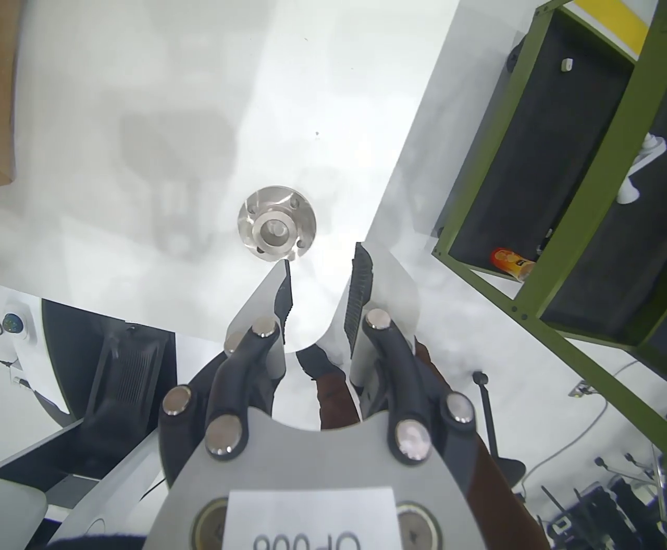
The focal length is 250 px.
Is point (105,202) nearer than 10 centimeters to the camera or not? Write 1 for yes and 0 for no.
0

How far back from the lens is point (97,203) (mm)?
Point (97,203) sits about 179 millimeters away.

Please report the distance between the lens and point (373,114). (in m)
0.161 meters or so.

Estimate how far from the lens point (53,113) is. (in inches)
It's roughly 6.0 inches from the lens.

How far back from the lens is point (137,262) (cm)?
That's 19.8 centimeters.

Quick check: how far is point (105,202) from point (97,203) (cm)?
0.7 centimeters or so.

